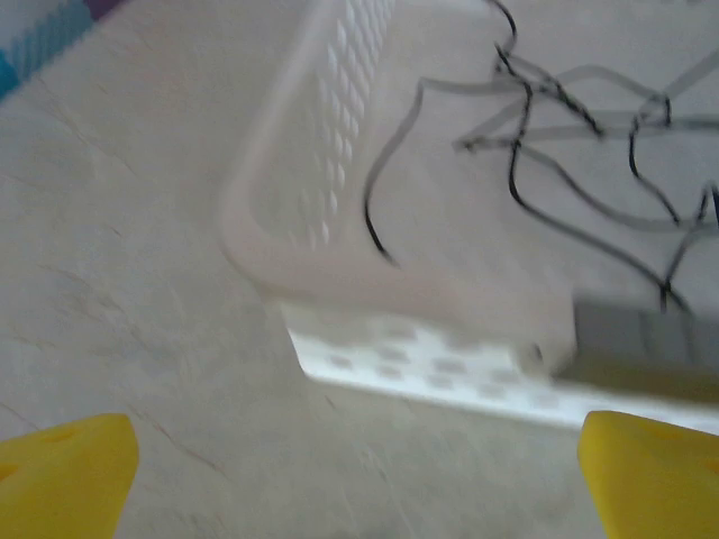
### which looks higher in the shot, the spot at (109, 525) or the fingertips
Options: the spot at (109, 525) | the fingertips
the fingertips

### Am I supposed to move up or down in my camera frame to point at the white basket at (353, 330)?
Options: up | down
up

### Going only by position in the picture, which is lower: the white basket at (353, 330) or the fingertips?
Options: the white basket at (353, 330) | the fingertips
the fingertips

